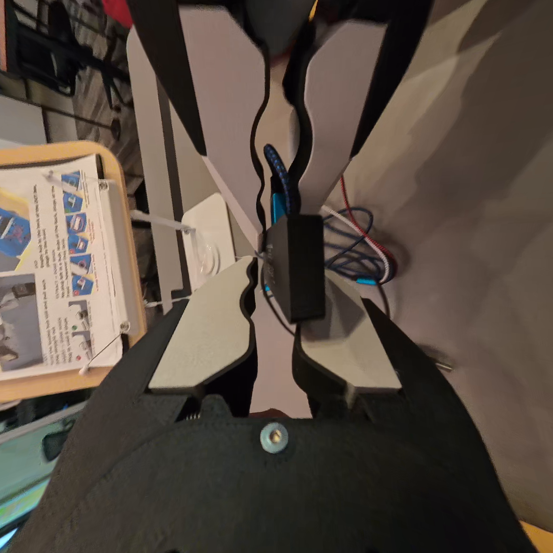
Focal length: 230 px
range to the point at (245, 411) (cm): 42.6
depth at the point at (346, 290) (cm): 9.7
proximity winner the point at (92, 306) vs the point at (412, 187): point at (412, 187)
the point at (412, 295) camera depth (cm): 23.8
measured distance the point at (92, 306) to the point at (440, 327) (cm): 41.8
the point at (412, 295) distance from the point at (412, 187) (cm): 10.7
